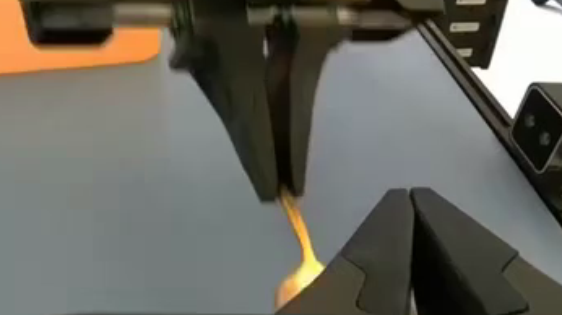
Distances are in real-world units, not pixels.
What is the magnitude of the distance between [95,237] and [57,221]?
0.025 m

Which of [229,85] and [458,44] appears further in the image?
[458,44]

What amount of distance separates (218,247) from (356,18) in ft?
0.449

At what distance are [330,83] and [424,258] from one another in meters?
0.327

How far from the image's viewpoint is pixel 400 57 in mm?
437

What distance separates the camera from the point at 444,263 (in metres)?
0.074

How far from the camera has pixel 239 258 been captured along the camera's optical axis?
278 mm

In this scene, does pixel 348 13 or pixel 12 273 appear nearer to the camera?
pixel 348 13

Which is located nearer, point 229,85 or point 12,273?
point 229,85

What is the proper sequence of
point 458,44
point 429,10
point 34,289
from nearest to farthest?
point 429,10 → point 34,289 → point 458,44

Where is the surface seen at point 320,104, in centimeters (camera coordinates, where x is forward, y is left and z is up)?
(38.2, -3.0, 3.9)

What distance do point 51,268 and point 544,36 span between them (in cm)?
247.0

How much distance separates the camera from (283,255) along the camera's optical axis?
0.279m

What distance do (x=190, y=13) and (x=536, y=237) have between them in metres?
0.224

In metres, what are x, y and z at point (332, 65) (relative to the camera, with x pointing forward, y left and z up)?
(0.425, -0.043, 0.075)

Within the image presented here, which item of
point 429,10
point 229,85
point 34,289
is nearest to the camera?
point 229,85

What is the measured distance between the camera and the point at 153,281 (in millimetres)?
268

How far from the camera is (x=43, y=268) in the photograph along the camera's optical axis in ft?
0.900

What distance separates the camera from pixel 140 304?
0.259 metres

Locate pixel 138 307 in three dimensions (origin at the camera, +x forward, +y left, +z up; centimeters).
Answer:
(25.7, 6.3, -6.8)

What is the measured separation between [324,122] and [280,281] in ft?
0.441

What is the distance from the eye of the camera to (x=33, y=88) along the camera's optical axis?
38.8cm

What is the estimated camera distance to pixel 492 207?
30.6 centimetres
